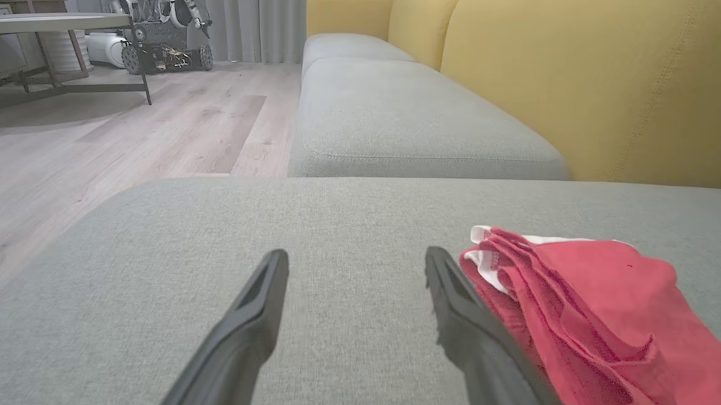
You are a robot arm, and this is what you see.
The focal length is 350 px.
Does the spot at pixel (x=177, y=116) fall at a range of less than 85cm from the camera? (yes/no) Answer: no
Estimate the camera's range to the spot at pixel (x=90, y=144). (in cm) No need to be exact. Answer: ~147cm
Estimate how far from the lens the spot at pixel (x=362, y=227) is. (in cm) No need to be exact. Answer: ~35cm
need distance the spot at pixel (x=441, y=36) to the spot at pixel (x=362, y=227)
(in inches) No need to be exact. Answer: ~60in
